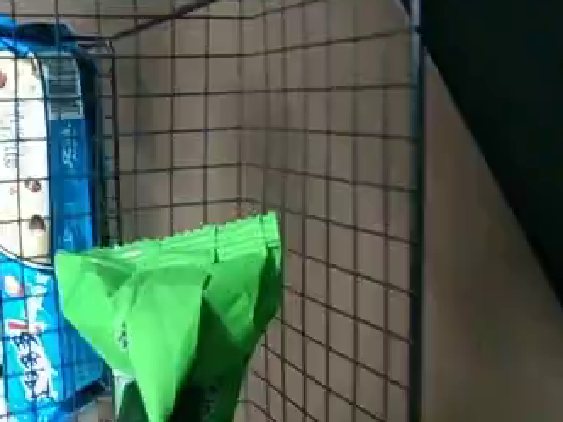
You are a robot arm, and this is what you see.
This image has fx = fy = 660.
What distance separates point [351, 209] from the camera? 27.7 inches
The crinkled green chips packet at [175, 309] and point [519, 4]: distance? 21.6 inches
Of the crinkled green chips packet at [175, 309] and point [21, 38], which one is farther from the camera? point [21, 38]
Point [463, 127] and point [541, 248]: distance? 7.1 inches
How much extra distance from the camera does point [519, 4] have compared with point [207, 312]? 17.8 inches
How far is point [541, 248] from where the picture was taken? 32.2 inches
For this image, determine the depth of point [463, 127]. 29.9 inches
